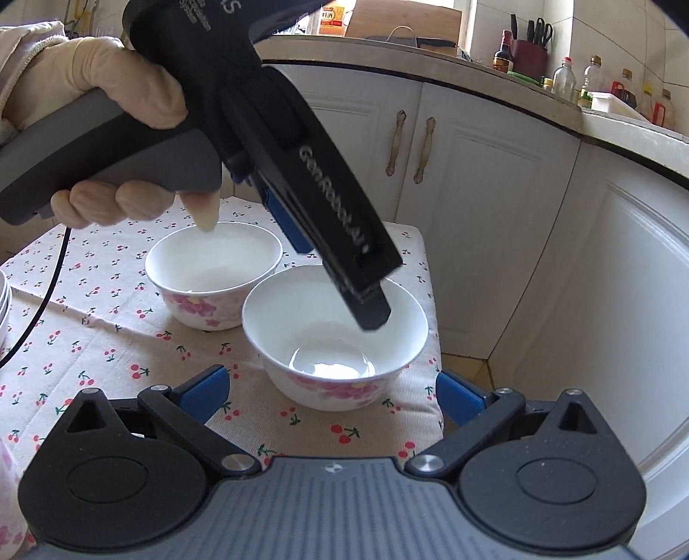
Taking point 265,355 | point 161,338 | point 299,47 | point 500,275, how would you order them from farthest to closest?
point 500,275
point 299,47
point 161,338
point 265,355

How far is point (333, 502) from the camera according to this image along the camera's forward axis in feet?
0.146

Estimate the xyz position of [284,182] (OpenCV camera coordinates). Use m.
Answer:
(-0.015, -0.034, 0.091)

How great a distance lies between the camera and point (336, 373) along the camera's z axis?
0.221 meters

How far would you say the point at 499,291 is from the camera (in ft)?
2.458

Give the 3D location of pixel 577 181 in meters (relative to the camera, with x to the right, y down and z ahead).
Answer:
(0.529, -0.249, 0.518)

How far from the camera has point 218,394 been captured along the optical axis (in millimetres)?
116

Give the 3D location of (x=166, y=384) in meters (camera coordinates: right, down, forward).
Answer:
(-0.117, 0.061, 0.195)

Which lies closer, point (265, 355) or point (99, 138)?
point (99, 138)

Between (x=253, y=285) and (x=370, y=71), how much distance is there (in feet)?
1.775

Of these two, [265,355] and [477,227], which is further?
[477,227]

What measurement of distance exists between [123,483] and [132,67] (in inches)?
4.54

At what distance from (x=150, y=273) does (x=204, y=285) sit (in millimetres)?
82

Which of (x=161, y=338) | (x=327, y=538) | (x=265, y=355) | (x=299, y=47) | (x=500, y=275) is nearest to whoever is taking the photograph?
(x=327, y=538)

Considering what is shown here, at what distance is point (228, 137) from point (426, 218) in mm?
634

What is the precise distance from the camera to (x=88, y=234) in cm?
34.7

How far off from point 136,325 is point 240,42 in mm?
234

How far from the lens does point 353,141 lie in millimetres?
610

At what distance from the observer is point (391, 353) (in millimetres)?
217

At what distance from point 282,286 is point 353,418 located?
0.100 m

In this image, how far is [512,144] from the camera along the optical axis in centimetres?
53.7

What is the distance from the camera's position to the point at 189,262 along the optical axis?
0.270 meters

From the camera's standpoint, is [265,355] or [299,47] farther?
[299,47]
